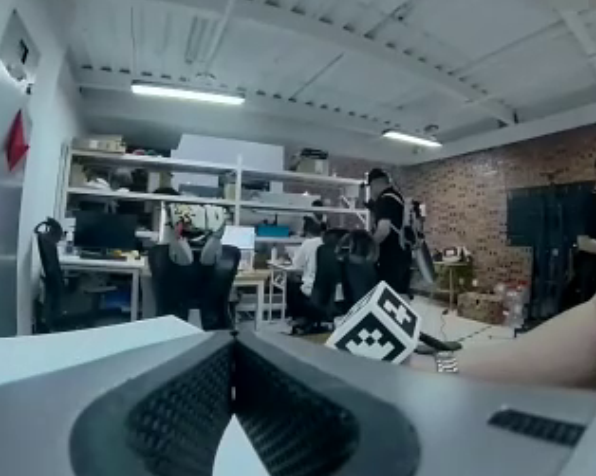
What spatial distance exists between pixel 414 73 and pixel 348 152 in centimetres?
186.8

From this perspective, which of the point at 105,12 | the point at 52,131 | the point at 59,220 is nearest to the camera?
the point at 105,12

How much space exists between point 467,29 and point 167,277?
3.06 m

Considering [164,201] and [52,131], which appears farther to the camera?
[164,201]

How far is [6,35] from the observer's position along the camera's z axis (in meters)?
0.67

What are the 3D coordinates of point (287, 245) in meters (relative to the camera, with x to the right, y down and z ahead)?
(-0.122, 0.093, 3.513)

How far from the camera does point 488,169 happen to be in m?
4.08

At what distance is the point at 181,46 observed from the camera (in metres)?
2.25

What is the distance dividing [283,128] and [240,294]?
2.34 metres

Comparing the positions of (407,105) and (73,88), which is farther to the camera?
(407,105)

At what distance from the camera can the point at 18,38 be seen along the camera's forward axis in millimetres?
776

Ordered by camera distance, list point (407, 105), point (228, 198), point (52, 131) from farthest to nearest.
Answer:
1. point (407, 105)
2. point (228, 198)
3. point (52, 131)

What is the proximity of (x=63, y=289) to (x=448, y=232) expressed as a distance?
511.4cm

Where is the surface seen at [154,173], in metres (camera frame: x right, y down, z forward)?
(-1.671, -0.742, 3.018)

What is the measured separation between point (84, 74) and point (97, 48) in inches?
20.97

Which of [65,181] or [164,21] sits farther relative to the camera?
[65,181]

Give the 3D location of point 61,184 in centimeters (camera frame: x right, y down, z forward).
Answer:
(-239.2, -48.4, 226.2)

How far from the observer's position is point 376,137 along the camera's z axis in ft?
15.13

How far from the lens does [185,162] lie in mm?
2915

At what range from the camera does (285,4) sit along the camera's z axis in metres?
1.83

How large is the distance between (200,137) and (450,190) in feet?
13.18

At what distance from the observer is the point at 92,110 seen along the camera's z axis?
2.70 meters

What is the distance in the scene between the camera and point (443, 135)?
4.42 metres
